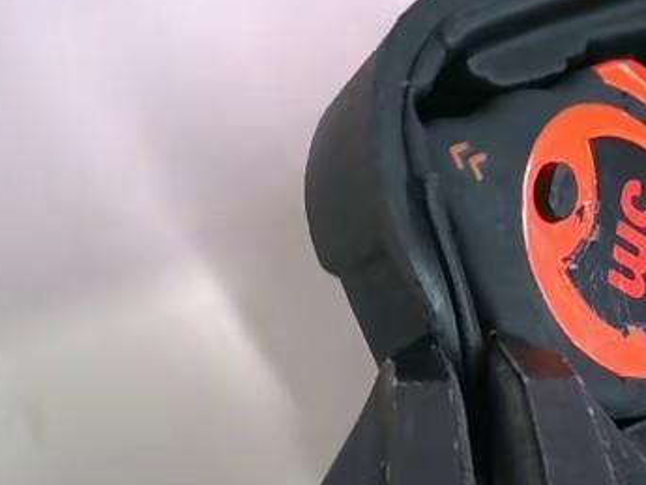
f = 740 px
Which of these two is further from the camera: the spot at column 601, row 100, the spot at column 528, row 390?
The spot at column 601, row 100
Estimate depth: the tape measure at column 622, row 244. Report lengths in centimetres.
11.7 centimeters
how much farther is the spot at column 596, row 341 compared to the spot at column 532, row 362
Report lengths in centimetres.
2.5 centimeters
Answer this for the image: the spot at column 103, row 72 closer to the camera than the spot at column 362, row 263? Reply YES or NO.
NO
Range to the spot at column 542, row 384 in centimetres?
7.6 centimeters
